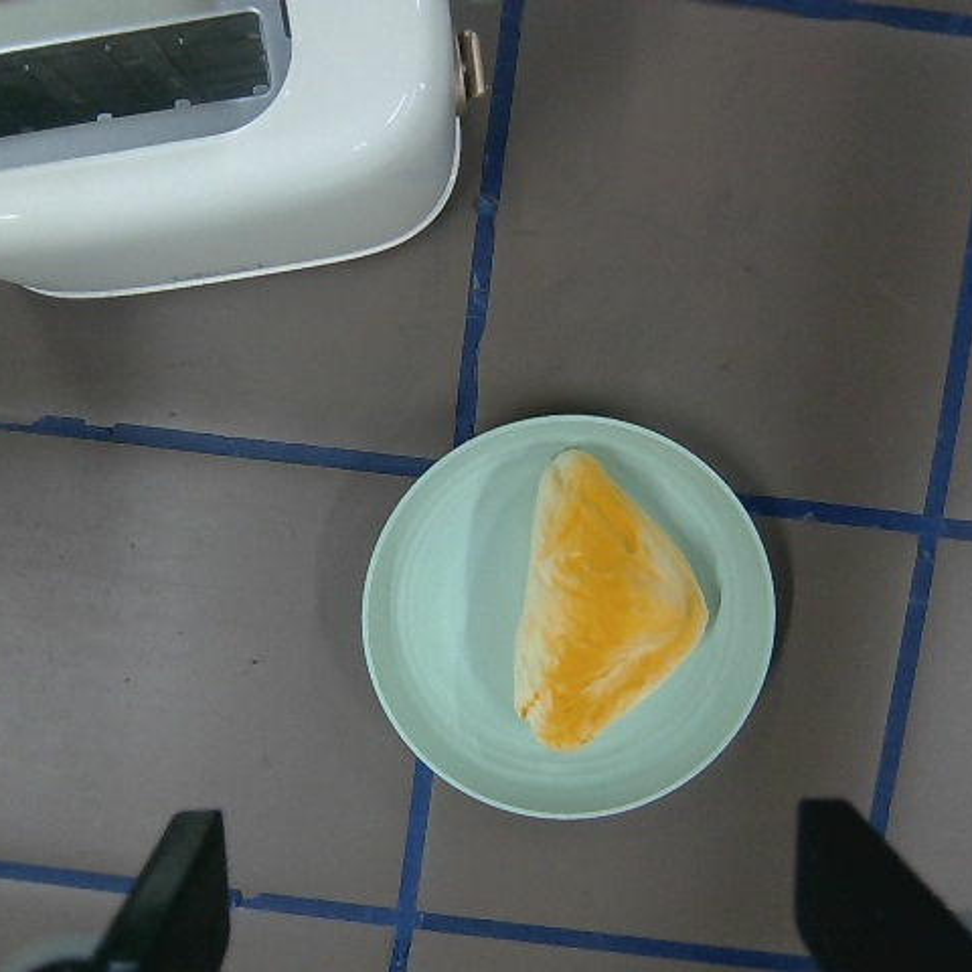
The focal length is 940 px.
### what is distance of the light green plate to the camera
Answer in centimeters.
46.7

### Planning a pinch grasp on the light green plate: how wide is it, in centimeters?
20.0

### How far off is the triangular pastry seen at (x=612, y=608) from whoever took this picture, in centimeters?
42.3

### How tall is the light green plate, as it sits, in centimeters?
1.7

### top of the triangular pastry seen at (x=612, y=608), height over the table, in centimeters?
5.0

